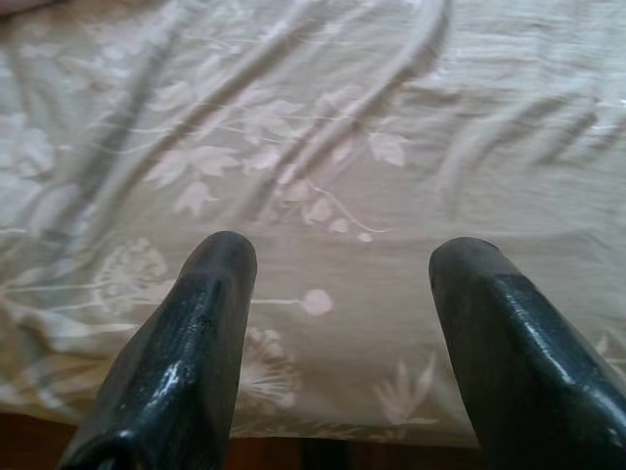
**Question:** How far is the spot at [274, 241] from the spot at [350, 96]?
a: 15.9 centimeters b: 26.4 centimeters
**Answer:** a

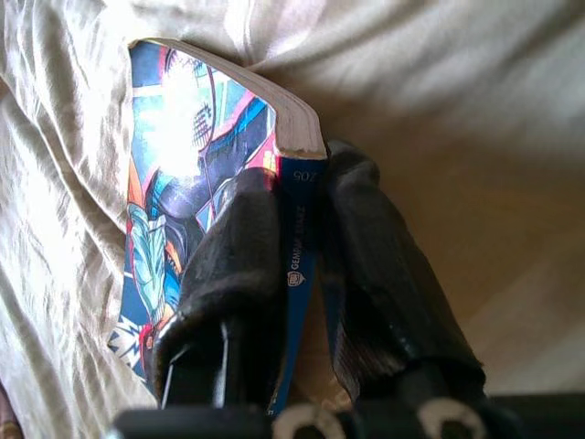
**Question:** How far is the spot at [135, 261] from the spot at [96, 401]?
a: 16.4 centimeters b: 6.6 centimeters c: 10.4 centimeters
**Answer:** a

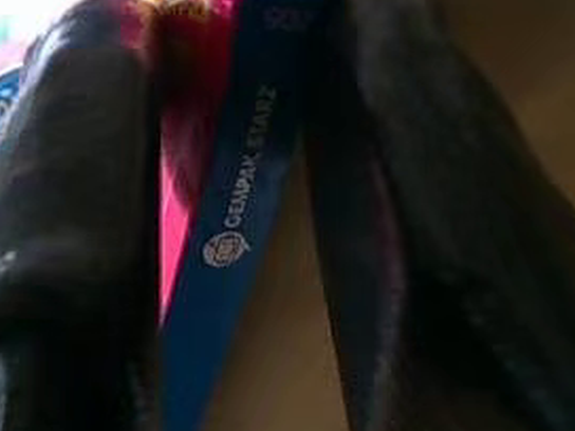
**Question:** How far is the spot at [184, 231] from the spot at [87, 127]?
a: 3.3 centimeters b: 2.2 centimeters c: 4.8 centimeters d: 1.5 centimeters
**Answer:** a

